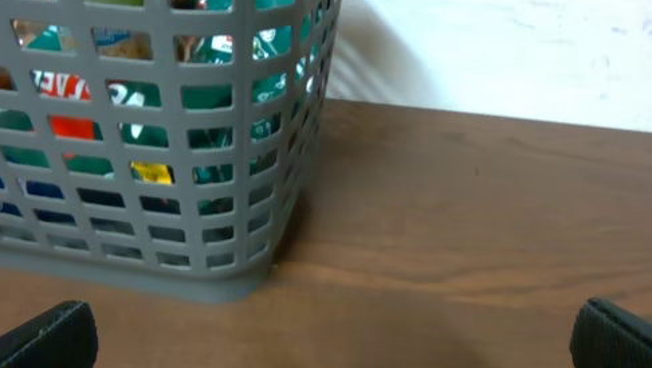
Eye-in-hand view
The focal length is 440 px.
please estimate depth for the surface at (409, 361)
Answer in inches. Looks like 11.0 in.
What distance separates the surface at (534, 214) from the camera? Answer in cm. Roughly 41.8 cm from the viewpoint.
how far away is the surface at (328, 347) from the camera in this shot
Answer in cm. The camera is 28.7 cm from the surface at (328, 347).
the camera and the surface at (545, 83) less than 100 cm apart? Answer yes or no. yes
